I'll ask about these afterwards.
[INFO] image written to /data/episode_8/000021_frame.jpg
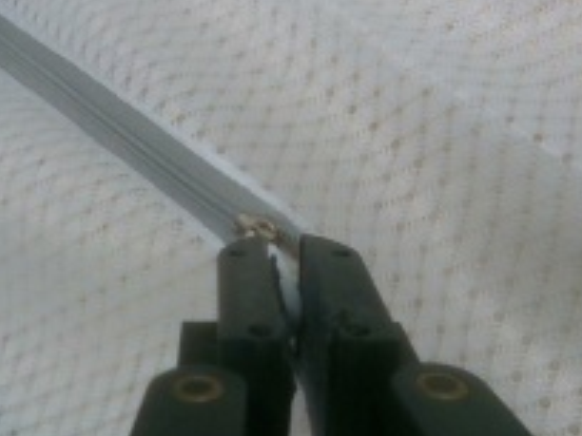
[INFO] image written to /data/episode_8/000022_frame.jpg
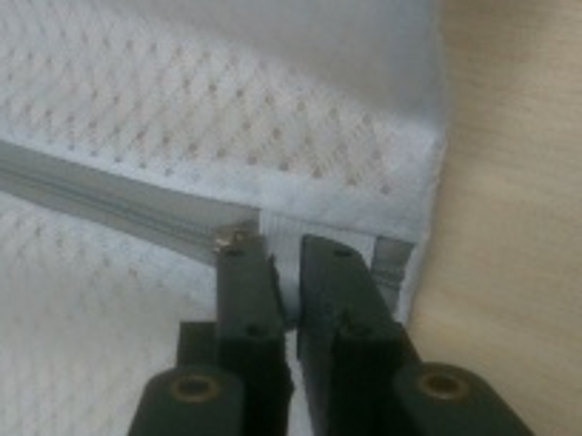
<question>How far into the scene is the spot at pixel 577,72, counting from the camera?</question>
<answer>roughly 13.4 cm</answer>
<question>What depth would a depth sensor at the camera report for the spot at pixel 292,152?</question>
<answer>roughly 14.7 cm</answer>
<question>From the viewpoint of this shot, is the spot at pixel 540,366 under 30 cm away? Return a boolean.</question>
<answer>true</answer>
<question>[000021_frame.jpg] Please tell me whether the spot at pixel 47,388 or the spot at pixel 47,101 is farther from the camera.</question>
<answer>the spot at pixel 47,101</answer>
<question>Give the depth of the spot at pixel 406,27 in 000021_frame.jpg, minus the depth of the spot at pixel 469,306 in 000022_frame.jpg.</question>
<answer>2.7 cm</answer>
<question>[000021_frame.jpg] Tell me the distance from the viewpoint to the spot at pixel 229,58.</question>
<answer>roughly 17.9 cm</answer>
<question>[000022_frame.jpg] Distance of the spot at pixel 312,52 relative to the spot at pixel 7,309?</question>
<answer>roughly 11.4 cm</answer>
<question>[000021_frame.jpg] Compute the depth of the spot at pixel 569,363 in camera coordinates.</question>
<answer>roughly 13.8 cm</answer>
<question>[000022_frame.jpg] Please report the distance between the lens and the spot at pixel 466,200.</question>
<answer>roughly 13.9 cm</answer>
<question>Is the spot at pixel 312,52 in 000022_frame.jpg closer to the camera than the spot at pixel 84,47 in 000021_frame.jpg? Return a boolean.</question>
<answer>true</answer>
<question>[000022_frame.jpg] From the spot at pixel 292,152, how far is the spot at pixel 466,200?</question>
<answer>roughly 4.0 cm</answer>
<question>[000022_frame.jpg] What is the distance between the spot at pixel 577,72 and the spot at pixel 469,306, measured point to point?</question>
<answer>roughly 5.3 cm</answer>
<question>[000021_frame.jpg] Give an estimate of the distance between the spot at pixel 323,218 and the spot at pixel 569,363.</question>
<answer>roughly 6.4 cm</answer>
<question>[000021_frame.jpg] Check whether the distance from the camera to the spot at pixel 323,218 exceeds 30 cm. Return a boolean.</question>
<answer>false</answer>
